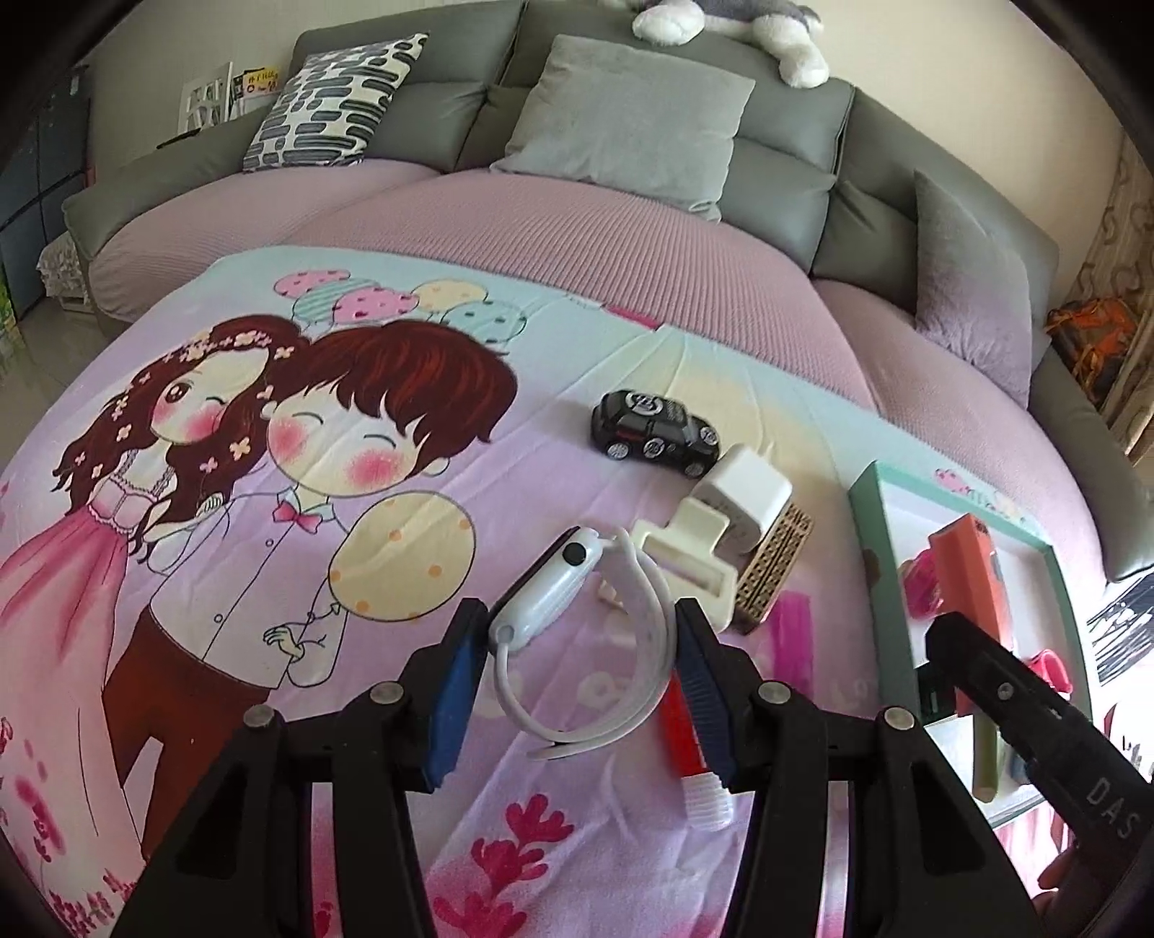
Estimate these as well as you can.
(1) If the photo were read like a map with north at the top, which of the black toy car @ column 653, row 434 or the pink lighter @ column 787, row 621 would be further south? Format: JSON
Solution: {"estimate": "the pink lighter"}
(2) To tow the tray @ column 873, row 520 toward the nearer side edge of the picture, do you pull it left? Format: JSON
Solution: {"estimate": "no"}
